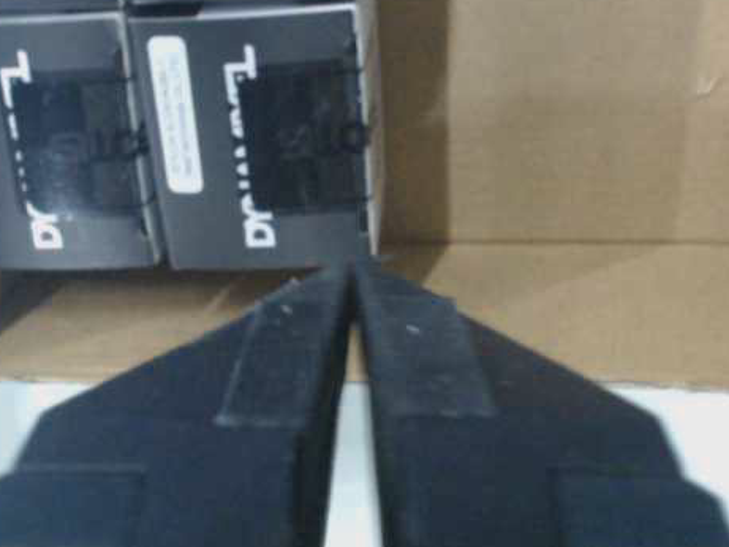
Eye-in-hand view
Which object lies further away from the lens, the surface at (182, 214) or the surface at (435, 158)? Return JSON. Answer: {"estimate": "surface at (435, 158)"}
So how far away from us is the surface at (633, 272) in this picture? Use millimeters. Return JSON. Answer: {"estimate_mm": 272}
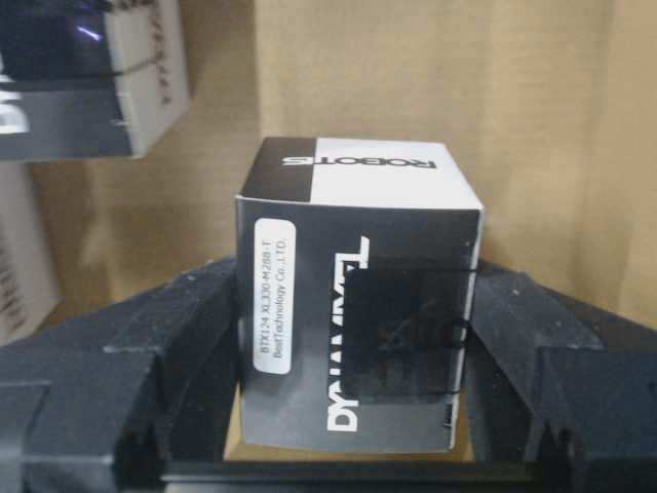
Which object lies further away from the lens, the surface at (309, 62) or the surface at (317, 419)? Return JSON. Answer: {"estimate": "surface at (309, 62)"}
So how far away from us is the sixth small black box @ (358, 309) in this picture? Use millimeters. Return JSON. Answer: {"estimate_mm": 130}
